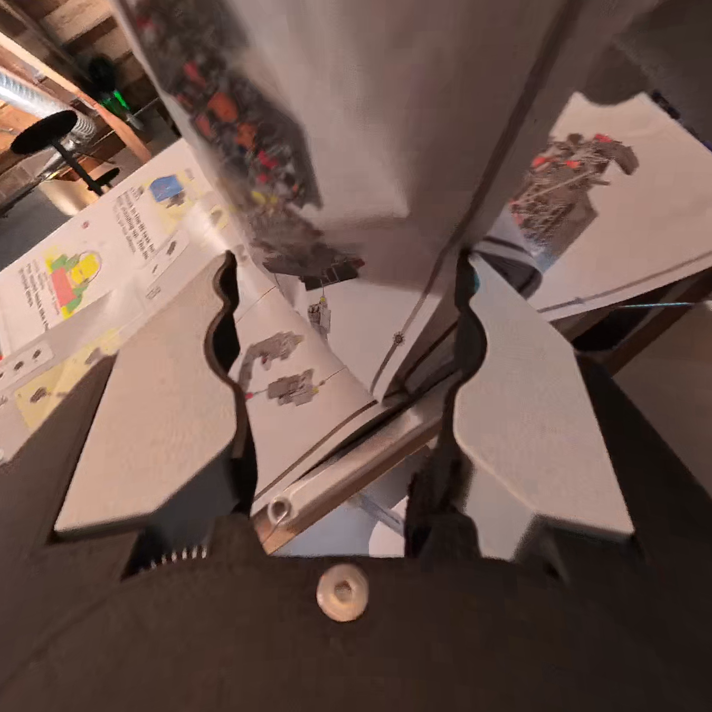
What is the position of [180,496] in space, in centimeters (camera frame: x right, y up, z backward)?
(-2.6, -2.0, -6.6)

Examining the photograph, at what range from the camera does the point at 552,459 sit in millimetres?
72

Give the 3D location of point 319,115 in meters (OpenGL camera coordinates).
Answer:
(-0.009, 0.056, -0.090)

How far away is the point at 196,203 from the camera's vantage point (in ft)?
0.94

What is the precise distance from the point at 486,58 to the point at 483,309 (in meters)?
0.05

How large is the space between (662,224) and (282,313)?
222mm

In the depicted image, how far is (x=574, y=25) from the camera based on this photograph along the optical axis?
0.06 meters

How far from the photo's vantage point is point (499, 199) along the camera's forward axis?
0.10 m

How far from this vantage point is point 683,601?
2.26 inches

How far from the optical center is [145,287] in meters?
0.30

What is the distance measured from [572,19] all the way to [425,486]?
1.166 feet

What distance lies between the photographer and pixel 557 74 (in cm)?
7.0

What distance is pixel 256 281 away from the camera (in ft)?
0.86

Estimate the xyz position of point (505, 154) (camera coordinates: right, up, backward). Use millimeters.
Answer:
(33, 45, -88)

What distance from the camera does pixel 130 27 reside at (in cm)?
8.8

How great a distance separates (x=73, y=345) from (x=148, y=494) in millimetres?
293

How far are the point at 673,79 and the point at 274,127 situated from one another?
0.08m

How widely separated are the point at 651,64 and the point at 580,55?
18 mm
